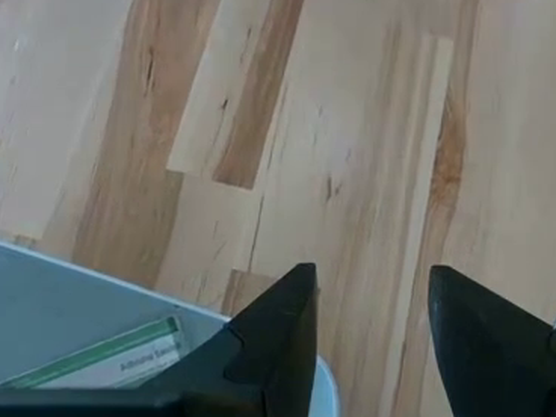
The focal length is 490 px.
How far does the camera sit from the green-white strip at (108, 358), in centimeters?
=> I'd say 22.3 cm.
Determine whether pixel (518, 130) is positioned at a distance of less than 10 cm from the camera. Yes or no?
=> no
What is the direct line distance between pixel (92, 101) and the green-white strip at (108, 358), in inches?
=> Close to 4.9 in.
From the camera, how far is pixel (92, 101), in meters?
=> About 0.256 m.
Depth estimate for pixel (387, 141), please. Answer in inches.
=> It's 9.9 in away.
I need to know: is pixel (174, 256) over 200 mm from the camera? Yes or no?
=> yes
